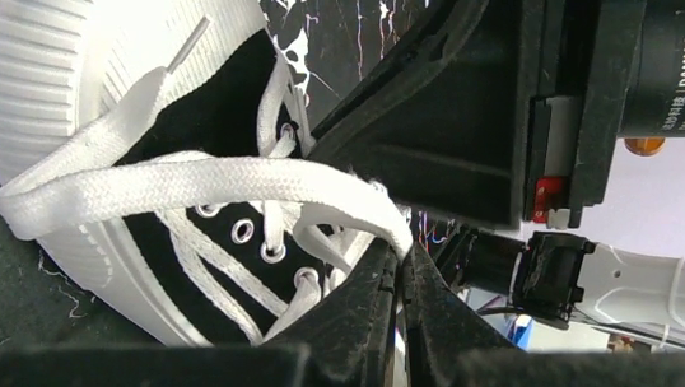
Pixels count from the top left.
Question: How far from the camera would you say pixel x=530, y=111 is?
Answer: 149 millimetres

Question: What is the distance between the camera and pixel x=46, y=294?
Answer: 189 millimetres

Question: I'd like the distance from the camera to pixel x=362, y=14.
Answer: 314 millimetres

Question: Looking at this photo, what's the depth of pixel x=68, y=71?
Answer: 141 millimetres

